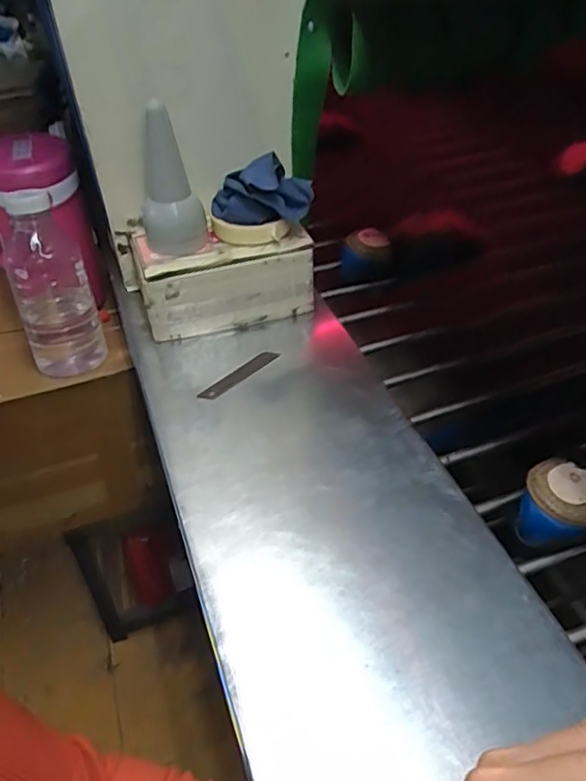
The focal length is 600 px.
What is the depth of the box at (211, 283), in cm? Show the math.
Edge pixels: (136, 282), (313, 278)
Physical size: about 21.1 cm
Apparent size = sqrt((313 - 136)^2 + (282 - 278)^2) = 177 px
Depth = focal length * physical size / apparent size = 600 * 21.1 / 177 = 71.5 cm
